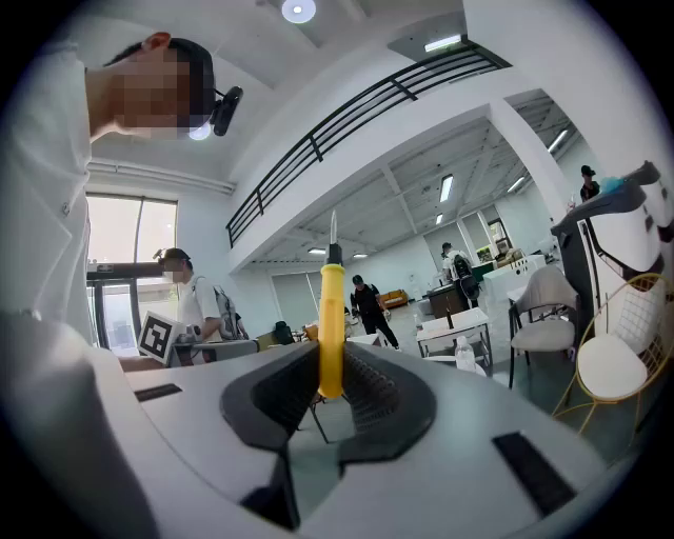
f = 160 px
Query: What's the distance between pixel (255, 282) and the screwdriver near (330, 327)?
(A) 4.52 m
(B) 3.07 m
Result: (A)
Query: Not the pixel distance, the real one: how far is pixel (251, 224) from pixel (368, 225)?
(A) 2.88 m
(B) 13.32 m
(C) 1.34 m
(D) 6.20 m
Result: (A)
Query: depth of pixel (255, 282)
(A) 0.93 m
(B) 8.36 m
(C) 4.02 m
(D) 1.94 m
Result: (C)
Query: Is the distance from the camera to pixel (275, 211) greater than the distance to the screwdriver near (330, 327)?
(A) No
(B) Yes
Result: (B)
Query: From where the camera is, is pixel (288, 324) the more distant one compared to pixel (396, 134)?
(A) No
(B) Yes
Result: (B)
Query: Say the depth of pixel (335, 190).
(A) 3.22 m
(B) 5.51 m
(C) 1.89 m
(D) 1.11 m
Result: (C)
